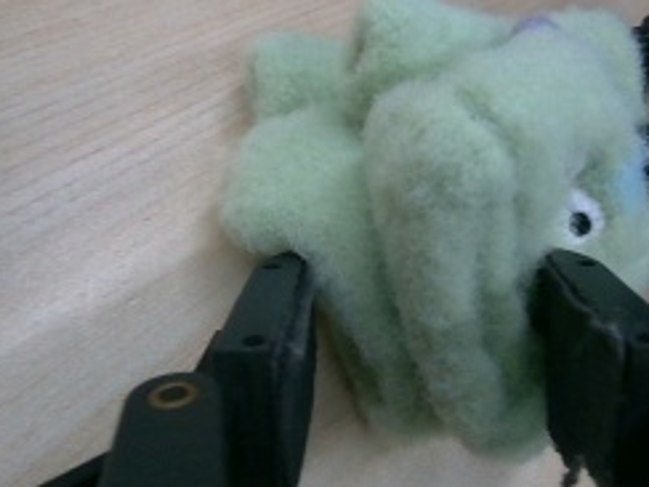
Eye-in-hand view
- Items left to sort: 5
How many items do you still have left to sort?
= There are 5 items left to sort.
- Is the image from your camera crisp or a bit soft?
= The image is a bit soft and grainy.
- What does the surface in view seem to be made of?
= Light-coloured wood or wood laminate
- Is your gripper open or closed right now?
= Open, with its fingers apart
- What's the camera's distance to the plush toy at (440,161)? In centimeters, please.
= 8.0
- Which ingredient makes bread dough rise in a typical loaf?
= Yeast
